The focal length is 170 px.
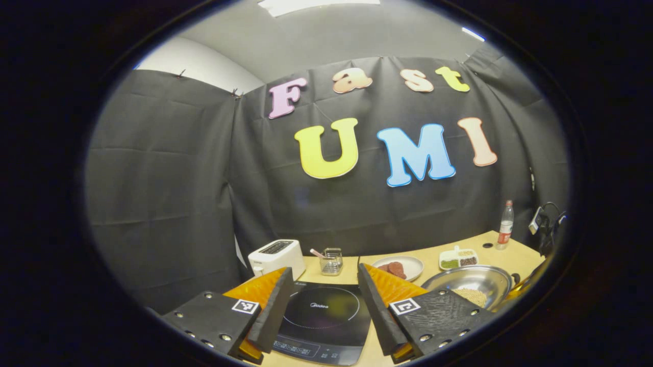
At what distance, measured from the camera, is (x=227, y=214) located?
890mm

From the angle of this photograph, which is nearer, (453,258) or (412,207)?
(453,258)

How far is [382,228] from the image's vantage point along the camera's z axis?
0.759 m

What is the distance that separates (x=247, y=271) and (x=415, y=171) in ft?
4.079

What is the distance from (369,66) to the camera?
757 mm

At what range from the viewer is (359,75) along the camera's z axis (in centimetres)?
77.8

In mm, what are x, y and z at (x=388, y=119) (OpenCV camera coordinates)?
(328, -405, 745)

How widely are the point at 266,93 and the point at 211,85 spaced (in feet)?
1.793

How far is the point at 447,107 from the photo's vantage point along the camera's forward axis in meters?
0.628

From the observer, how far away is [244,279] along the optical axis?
32.45 inches

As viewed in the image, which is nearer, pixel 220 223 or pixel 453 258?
pixel 453 258

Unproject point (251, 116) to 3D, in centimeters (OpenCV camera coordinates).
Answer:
(-55.4, -59.6, 102.3)

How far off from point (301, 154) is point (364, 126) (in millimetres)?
380

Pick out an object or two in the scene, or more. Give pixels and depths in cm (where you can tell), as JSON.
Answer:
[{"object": "toaster", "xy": [277, 257], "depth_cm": 49.5}, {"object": "pot", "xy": [472, 285]}, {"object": "induction cooktop", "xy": [321, 316]}, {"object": "bench", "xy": [515, 257]}]

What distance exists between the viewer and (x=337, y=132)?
2.674 feet

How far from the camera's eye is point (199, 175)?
770mm

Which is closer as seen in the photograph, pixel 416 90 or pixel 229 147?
pixel 416 90

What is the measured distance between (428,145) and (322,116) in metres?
0.607
